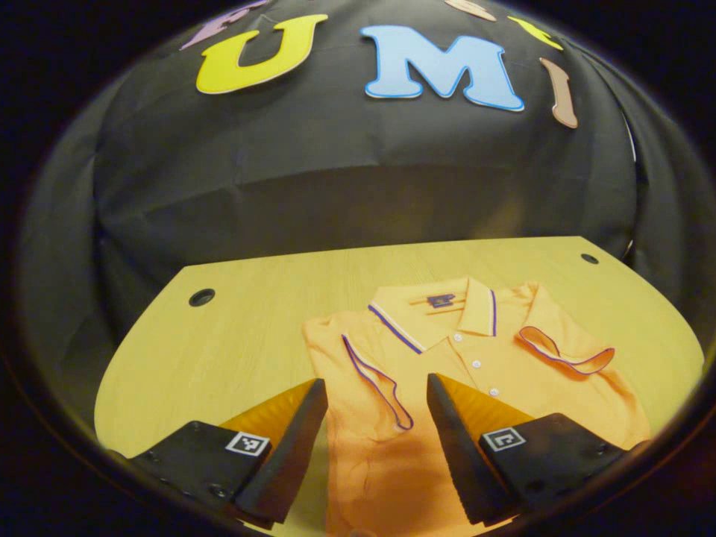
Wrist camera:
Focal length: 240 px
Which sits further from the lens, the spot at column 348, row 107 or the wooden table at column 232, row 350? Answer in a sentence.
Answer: Comparing the spot at column 348, row 107 and the wooden table at column 232, row 350, the more distant object is the spot at column 348, row 107.
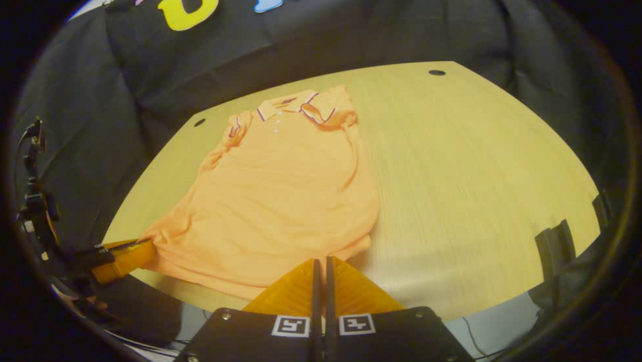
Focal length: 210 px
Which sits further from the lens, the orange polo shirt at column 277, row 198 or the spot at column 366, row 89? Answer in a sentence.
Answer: Comparing the orange polo shirt at column 277, row 198 and the spot at column 366, row 89, the more distant object is the spot at column 366, row 89.
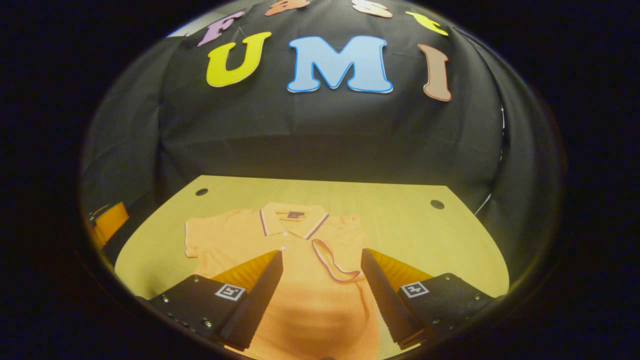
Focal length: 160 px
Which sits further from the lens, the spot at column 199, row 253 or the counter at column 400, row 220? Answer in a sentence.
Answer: Comparing the spot at column 199, row 253 and the counter at column 400, row 220, the more distant object is the counter at column 400, row 220.
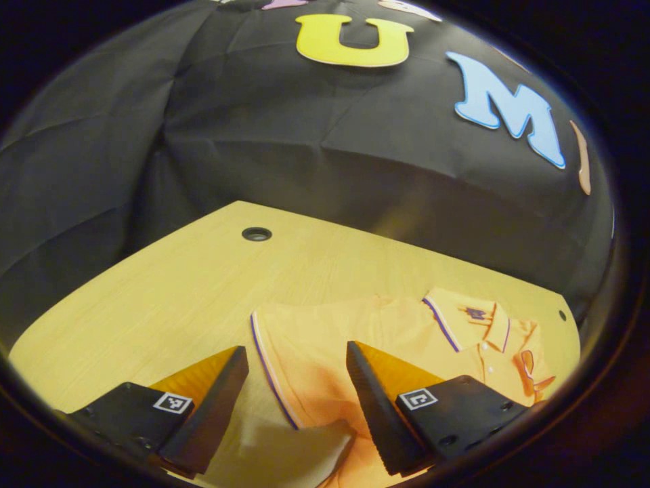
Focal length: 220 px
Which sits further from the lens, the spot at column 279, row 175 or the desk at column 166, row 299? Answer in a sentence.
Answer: Comparing the spot at column 279, row 175 and the desk at column 166, row 299, the more distant object is the spot at column 279, row 175.
